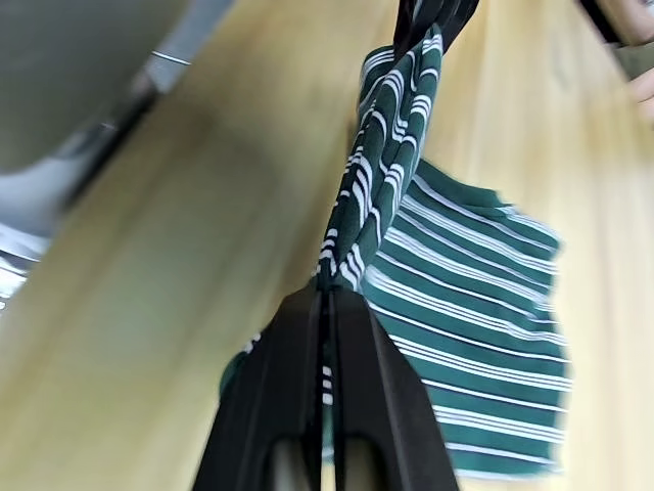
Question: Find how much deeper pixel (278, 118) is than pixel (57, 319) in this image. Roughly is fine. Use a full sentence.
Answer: The camera's distance to pixel (278, 118) is greater than its distance to pixel (57, 319) by 0.08 metres.

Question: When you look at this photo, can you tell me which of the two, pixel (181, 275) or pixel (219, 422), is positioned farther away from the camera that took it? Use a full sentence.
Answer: In this photo, of pixel (181, 275) and pixel (219, 422), the more distant one is pixel (181, 275).

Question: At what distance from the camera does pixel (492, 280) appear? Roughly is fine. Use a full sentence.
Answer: Along the camera's viewing axis, pixel (492, 280) is 0.24 metres out.

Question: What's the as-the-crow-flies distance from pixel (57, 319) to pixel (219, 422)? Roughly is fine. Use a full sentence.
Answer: The distance from pixel (57, 319) to pixel (219, 422) is 0.11 metres.

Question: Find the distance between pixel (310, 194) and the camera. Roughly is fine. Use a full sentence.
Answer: From where the picture was taken, pixel (310, 194) is about 0.20 metres away.

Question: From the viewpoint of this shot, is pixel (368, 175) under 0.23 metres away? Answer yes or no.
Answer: yes

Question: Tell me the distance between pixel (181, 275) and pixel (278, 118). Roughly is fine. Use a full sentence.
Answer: The direct distance between pixel (181, 275) and pixel (278, 118) works out to 0.12 metres.

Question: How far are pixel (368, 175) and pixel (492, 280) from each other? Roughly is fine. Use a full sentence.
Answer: Going straight from pixel (368, 175) to pixel (492, 280) covers 0.17 metres.

